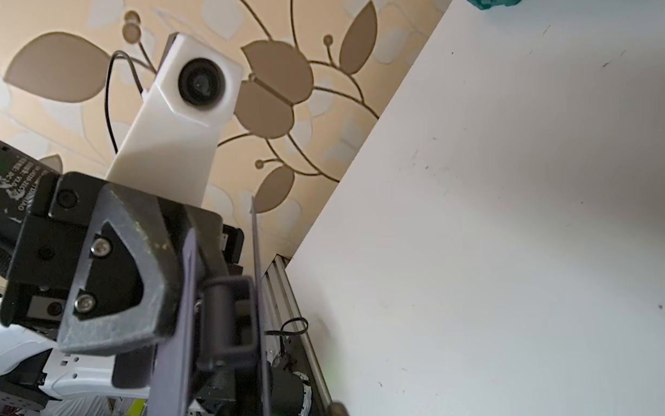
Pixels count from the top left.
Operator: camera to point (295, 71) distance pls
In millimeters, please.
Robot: Approximately 636 millimeters.
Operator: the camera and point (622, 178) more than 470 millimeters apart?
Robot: Nope.
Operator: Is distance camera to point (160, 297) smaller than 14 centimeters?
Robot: Yep.
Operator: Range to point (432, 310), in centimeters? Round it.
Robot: Approximately 39 centimeters.
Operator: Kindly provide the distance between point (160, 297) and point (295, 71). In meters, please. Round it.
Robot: Approximately 0.59 meters.
